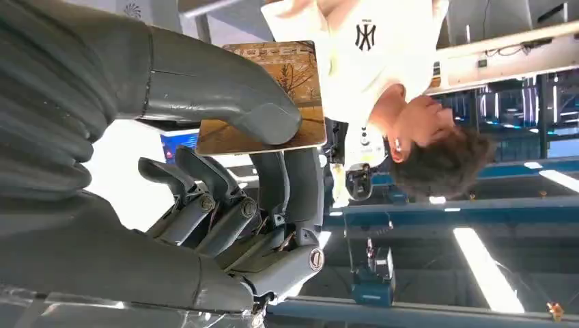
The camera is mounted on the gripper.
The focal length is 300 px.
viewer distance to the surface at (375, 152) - 192cm
